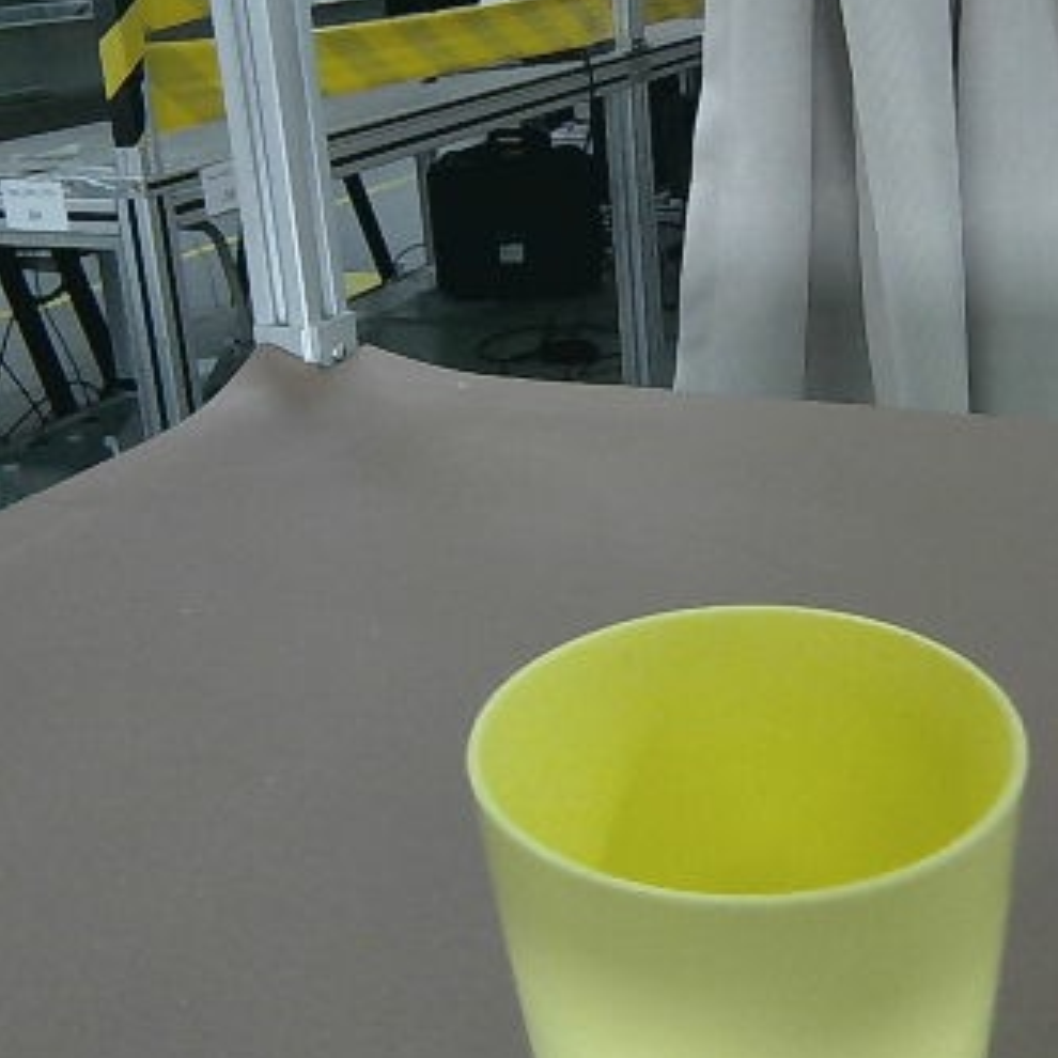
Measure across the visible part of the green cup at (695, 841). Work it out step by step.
True size ≈ 6.6 cm
Edges: (485, 841), (1011, 841)
Size in pixels = 1011 − 485 = 526 px
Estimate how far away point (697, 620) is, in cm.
23.8
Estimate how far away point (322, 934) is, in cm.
30.4
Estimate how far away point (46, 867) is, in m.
0.331
